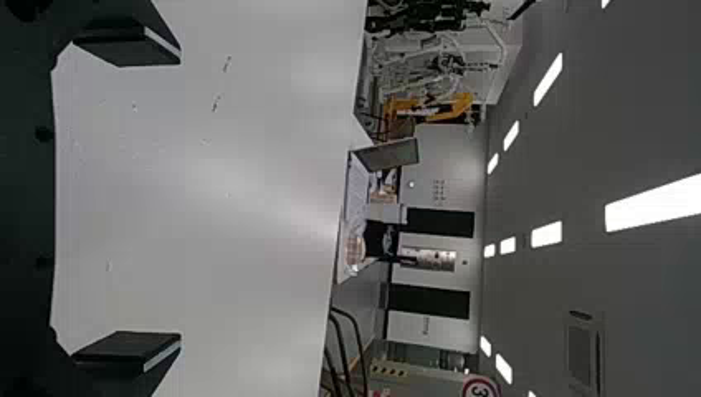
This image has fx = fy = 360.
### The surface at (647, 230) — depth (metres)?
2.82

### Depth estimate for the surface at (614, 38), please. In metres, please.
3.60

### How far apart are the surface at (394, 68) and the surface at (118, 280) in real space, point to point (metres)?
5.52

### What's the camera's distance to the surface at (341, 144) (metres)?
0.68

